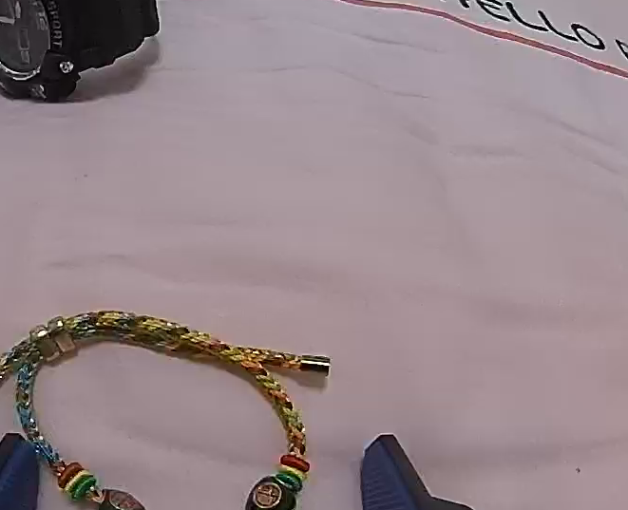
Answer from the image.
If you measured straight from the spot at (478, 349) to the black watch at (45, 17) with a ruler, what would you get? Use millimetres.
150

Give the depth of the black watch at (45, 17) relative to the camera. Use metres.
0.148

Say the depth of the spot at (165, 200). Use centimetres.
14.7

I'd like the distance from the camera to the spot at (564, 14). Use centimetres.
28.7

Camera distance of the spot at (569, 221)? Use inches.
7.0

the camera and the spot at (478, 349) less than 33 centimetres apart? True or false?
True.

